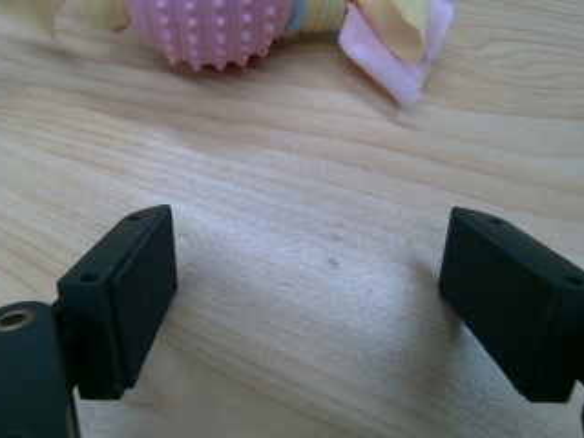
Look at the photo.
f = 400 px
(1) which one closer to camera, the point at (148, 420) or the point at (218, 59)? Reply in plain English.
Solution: The point at (148, 420) is the nearer one.
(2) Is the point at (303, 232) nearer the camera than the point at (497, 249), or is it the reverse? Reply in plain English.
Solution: The point at (497, 249) is closest.
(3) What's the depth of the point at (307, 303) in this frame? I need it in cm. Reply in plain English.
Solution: Roughly 10.2 centimeters from the viewpoint.
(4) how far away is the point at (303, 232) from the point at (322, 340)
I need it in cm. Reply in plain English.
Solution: Approximately 3.0 centimeters.
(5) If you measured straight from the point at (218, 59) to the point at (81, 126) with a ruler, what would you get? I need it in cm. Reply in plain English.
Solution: Roughly 5.0 centimeters.
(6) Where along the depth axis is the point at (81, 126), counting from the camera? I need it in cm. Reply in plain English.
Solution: Close to 12.7 centimeters.
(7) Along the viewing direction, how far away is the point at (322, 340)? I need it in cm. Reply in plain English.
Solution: Depth: 9.8 centimeters.
